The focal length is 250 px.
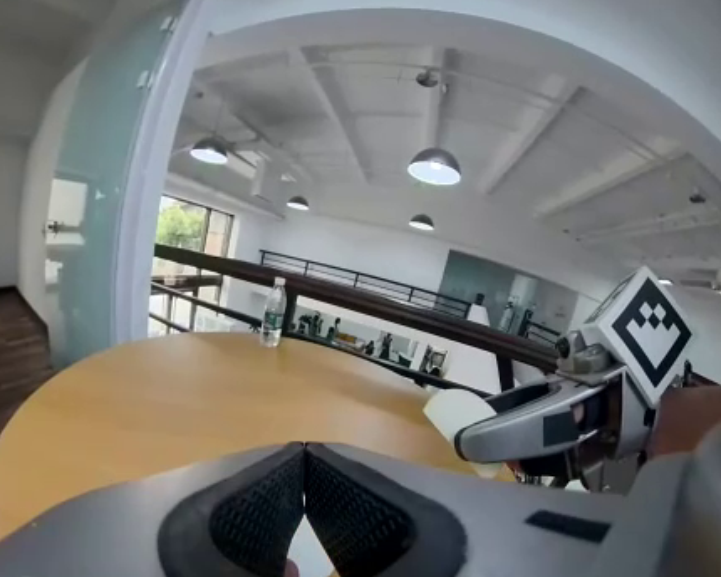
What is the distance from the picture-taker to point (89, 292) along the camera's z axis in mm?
790

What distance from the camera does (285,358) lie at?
28.01 inches

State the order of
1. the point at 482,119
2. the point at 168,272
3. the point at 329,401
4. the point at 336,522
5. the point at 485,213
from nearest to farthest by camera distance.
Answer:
the point at 336,522 < the point at 329,401 < the point at 482,119 < the point at 168,272 < the point at 485,213

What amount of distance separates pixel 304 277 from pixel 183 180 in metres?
4.284

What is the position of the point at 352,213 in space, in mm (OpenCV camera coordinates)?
(-152, -1824, 6189)

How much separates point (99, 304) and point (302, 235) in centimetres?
561.4

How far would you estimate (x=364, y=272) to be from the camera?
6.296 m

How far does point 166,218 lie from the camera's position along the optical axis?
400.3 centimetres

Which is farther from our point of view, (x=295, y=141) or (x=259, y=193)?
(x=295, y=141)

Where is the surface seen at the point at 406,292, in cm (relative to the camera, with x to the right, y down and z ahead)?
(113.3, 9.6, 633.4)

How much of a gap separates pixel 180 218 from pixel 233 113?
95.06 inches

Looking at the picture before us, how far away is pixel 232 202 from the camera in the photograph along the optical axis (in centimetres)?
513.3

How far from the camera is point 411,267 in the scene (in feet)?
20.616

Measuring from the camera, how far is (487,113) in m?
3.346

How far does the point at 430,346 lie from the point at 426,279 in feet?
5.264

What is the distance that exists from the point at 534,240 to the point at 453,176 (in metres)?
4.776

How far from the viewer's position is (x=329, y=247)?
6.260m

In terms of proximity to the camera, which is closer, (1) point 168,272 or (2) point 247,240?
(1) point 168,272

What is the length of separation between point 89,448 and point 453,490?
44.7cm

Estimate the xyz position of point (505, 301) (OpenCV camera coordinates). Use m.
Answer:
(3.693, 0.255, 6.290)

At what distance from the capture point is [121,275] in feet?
2.562

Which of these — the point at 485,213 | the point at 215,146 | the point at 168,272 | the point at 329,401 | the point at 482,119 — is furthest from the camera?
the point at 485,213

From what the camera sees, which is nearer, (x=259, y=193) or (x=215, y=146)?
(x=215, y=146)
